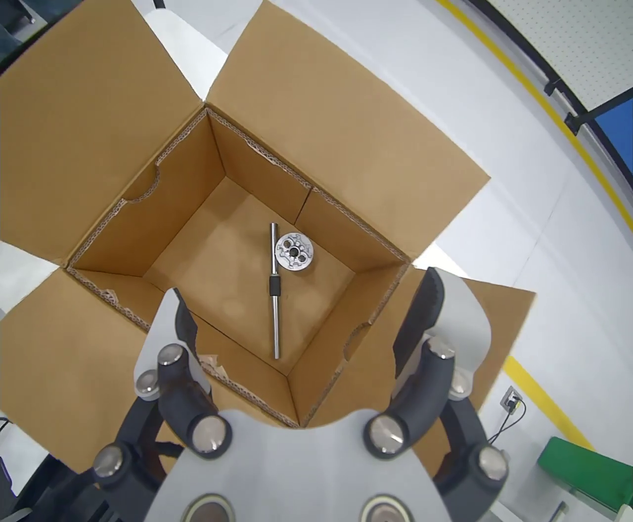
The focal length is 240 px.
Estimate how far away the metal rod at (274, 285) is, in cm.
39.2
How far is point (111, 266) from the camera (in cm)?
29.3
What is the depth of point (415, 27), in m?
1.337
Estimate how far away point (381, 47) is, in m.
1.275
